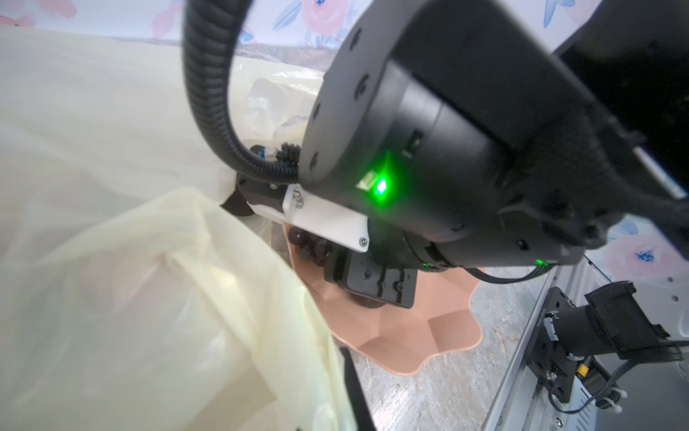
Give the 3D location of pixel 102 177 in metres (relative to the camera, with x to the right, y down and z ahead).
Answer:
(-0.257, -0.043, 0.260)

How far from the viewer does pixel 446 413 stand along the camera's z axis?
27.5cm

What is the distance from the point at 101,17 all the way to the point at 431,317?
0.633 metres

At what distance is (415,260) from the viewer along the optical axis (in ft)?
0.496

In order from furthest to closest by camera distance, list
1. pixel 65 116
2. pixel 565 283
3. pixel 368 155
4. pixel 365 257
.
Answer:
pixel 565 283 > pixel 65 116 > pixel 365 257 > pixel 368 155

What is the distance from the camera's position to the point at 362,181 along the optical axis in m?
0.069

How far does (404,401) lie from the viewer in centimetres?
26.4

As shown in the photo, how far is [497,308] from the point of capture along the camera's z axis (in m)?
0.388

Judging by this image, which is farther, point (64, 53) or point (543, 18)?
point (543, 18)

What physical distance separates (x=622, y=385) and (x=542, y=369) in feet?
0.510

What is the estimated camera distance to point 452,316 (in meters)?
0.286

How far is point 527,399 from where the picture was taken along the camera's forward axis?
1.065ft

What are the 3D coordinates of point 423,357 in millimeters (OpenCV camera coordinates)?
(82, 127, 237)

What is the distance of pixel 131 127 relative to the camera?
0.303m

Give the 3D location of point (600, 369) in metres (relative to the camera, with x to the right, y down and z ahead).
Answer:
(0.403, 0.214, 0.369)

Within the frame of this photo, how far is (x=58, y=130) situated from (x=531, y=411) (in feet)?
2.157

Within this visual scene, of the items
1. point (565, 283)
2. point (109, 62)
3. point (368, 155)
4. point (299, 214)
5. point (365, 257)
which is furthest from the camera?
point (565, 283)

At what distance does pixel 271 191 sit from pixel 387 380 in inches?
9.52

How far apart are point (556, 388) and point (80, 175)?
0.638 meters

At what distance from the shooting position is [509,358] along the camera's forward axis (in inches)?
13.70

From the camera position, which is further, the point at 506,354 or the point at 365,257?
the point at 506,354

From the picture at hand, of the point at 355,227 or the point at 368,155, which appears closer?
the point at 368,155

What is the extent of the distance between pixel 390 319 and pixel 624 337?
0.315 meters
